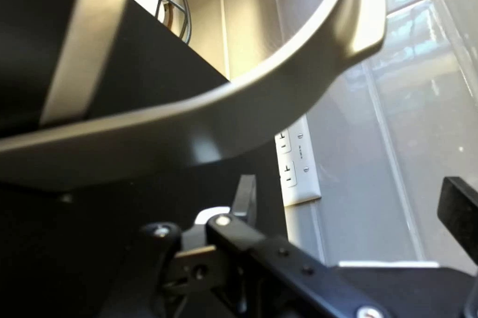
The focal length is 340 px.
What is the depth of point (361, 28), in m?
0.114
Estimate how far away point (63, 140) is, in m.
0.088
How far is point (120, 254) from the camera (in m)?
0.139
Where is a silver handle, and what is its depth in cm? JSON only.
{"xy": [261, 104], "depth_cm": 9.3}
